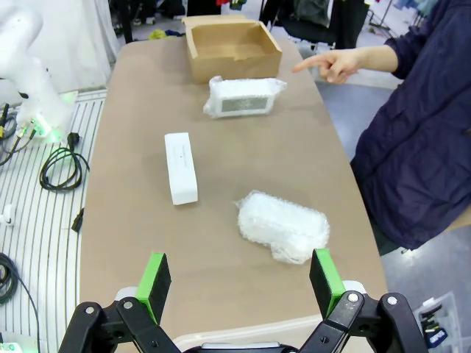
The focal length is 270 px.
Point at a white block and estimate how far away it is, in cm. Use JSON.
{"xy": [182, 176], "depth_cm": 46.8}
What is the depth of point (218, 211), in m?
0.516
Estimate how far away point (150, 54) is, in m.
0.753
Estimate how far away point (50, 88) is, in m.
0.653
